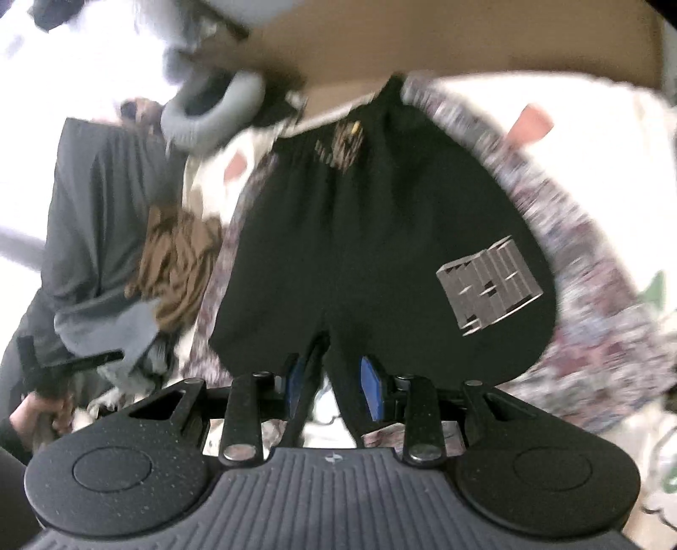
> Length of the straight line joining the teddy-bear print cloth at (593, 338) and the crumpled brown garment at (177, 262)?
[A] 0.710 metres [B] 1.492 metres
A
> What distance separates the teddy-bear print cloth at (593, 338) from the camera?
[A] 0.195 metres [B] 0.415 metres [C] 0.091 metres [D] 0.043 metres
A
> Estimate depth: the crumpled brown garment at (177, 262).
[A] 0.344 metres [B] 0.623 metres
B
